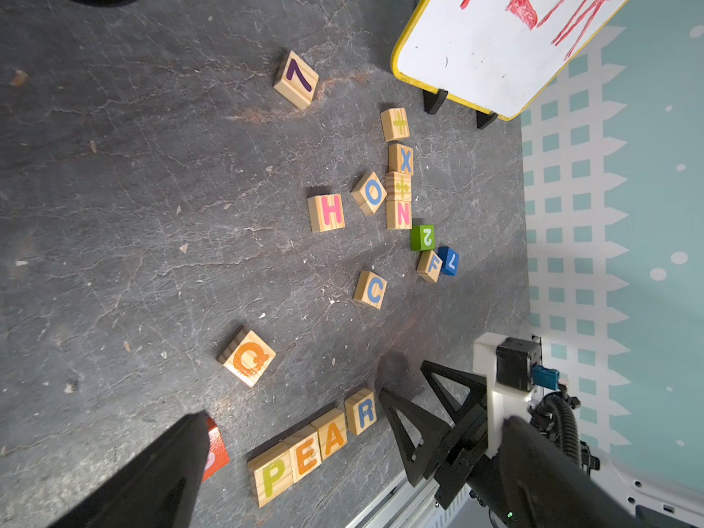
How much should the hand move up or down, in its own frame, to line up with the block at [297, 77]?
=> 0.103 m up
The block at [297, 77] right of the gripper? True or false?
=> false
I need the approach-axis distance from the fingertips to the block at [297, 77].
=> 0.228 m
